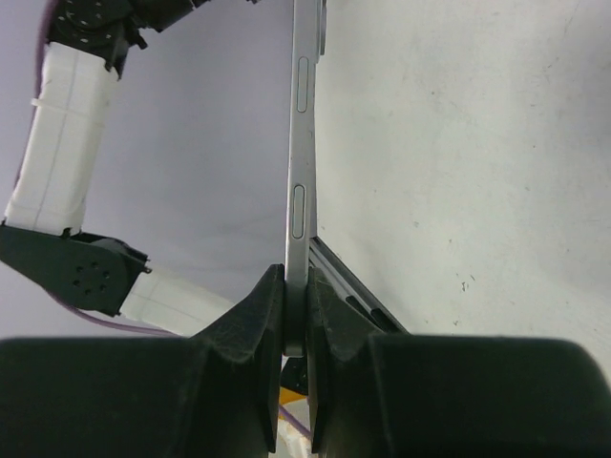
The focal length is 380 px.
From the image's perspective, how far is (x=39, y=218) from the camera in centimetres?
35.8

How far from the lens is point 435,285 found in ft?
1.224

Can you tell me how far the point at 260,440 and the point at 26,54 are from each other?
60.6 centimetres

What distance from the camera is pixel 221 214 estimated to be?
66.2cm

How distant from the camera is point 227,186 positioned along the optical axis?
2.121ft

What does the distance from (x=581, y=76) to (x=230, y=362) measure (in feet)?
0.834

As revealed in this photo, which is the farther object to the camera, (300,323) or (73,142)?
(73,142)

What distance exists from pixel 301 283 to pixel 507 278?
225 millimetres

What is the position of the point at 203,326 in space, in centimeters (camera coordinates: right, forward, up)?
(-11.0, 41.3, -10.9)

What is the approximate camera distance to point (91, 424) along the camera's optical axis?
29 mm

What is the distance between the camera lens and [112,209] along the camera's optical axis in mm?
594

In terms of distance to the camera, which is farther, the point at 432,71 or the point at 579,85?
the point at 432,71

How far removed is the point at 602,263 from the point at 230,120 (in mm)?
526

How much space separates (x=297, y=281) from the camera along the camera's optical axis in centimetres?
12.3

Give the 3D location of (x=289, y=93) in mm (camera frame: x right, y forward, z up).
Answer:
(-23, 621, 221)

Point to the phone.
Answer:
(304, 143)

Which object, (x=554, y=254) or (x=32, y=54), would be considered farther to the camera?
(x=32, y=54)

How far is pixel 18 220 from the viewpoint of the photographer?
1.154 feet
